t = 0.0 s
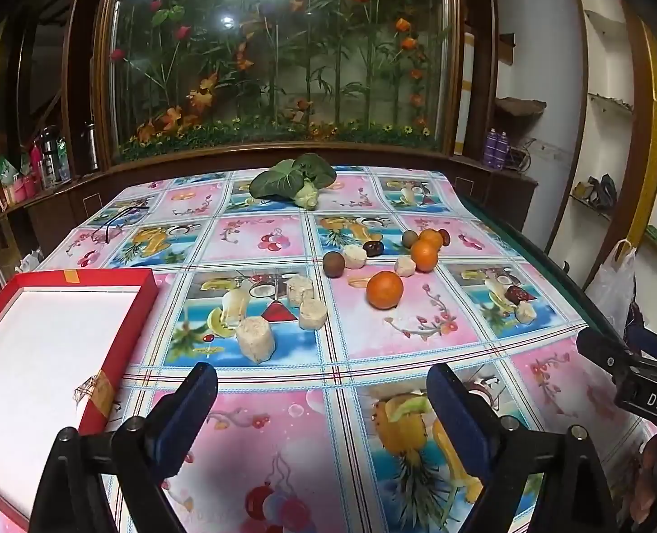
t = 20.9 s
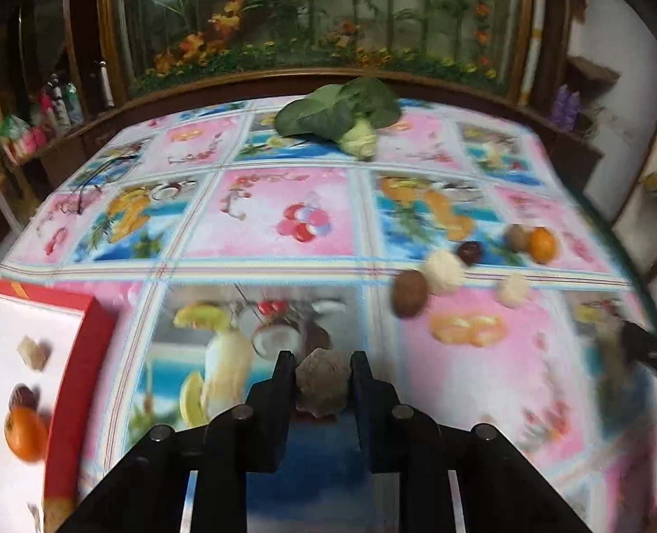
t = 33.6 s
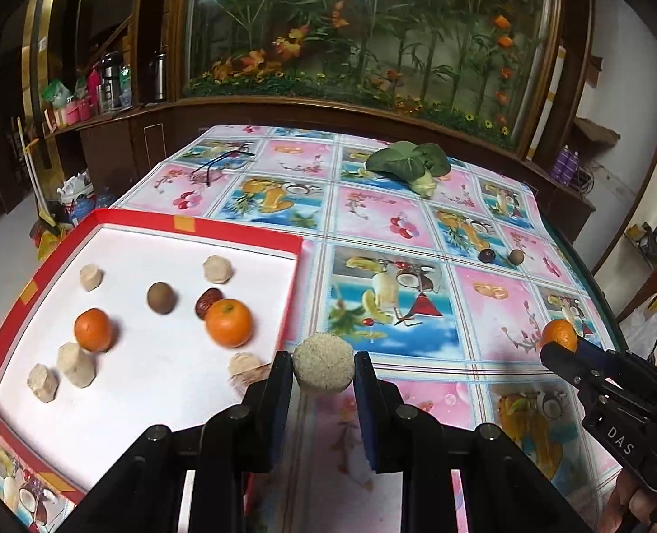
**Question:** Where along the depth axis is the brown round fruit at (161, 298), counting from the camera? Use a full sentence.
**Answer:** Judging by eye, the brown round fruit at (161, 298) is 7.2 in from the camera.

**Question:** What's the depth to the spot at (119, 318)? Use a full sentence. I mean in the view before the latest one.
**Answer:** The estimated depth of the spot at (119, 318) from the camera is 5.6 in.

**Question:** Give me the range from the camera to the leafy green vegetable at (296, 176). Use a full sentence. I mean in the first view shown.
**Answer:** The leafy green vegetable at (296, 176) is at a depth of 16.5 in.

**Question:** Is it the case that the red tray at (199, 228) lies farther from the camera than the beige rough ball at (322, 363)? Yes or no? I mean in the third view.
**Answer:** Yes

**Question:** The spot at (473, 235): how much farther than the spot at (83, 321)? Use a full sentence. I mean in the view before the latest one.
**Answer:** Behind the spot at (83, 321), at a greater camera distance, sits the spot at (473, 235), by 3.8 in.

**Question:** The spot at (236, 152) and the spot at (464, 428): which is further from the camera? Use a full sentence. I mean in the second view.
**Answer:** Given the spot at (236, 152) and the spot at (464, 428), the farther one from the lens is the spot at (236, 152).

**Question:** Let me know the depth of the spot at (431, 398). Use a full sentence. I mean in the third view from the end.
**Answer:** Relative to the camera, the spot at (431, 398) sits at a depth of 3.9 in.

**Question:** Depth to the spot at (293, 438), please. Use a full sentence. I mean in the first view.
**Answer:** The camera sees the spot at (293, 438) at a depth of 5.5 in.

